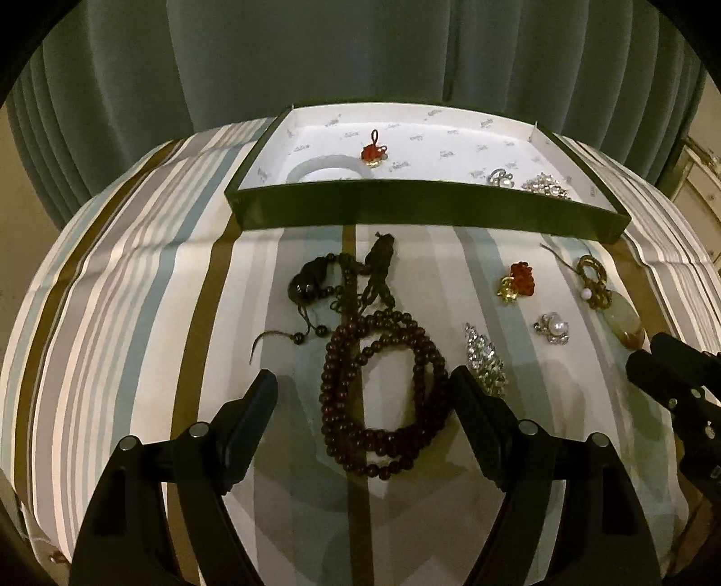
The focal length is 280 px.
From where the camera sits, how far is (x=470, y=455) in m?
0.10

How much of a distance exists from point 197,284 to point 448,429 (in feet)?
0.54

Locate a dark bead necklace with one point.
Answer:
(383,387)

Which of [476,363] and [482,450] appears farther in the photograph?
[476,363]

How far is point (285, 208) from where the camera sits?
16.5 cm

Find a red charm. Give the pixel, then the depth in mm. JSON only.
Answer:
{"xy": [517, 281], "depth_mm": 141}

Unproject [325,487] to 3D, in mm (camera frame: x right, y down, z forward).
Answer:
(-16, 76, 93)

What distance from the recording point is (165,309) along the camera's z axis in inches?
5.64

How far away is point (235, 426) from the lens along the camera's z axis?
7.3 cm

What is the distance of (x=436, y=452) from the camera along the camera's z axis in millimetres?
101

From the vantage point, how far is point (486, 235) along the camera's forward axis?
173 millimetres

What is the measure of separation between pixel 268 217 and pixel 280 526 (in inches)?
6.91

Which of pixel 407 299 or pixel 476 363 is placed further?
pixel 407 299

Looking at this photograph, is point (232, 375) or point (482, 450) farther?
point (232, 375)

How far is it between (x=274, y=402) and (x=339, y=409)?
0.089 feet

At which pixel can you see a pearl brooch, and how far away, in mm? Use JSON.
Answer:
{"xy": [553, 327], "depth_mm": 127}

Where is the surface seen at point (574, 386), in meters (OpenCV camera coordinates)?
(0.114, 0.046, 0.112)

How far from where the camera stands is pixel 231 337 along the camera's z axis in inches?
5.23

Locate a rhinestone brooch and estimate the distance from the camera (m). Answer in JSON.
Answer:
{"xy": [485, 355], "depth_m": 0.125}

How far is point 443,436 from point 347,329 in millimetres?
66

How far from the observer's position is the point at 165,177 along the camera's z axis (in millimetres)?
252
